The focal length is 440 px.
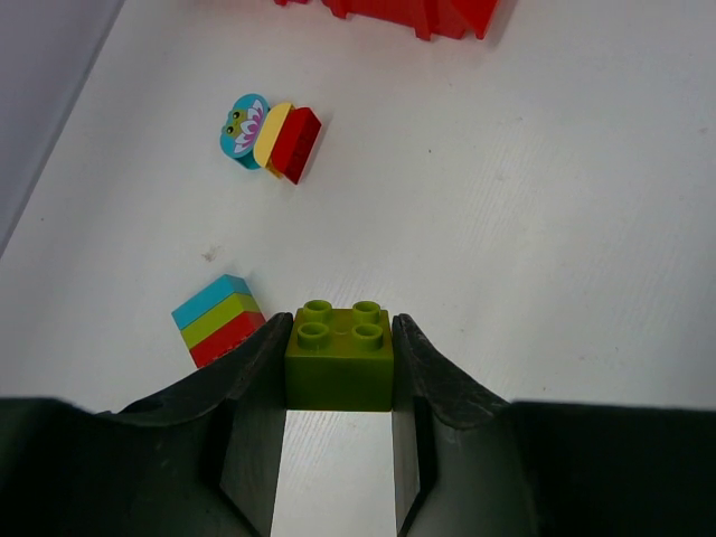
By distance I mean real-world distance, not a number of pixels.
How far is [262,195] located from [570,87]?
0.28 meters

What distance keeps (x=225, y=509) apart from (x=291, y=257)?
1.090 ft

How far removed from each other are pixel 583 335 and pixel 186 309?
0.33 metres

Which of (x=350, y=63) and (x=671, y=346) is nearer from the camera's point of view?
(x=671, y=346)

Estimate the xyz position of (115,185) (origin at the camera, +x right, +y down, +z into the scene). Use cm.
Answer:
(-25.8, -9.8, 47.1)

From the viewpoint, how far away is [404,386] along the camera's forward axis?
0.09 metres

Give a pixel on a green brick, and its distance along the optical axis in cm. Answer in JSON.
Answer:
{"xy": [338, 350], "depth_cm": 12.3}

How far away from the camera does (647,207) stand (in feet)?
1.07

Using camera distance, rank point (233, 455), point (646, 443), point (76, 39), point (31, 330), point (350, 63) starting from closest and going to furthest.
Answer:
1. point (646, 443)
2. point (233, 455)
3. point (350, 63)
4. point (31, 330)
5. point (76, 39)

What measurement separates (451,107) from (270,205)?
7.31 inches

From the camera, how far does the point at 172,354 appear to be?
420 millimetres

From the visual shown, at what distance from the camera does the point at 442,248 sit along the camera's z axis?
1.193ft

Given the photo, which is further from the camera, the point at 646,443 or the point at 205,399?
the point at 205,399

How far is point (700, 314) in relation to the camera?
0.31m

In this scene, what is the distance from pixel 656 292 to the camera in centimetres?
31.5

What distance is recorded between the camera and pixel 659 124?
331 millimetres

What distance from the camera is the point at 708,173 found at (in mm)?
317

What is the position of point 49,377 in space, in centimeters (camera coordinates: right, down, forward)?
(-32.2, 10.8, 45.7)
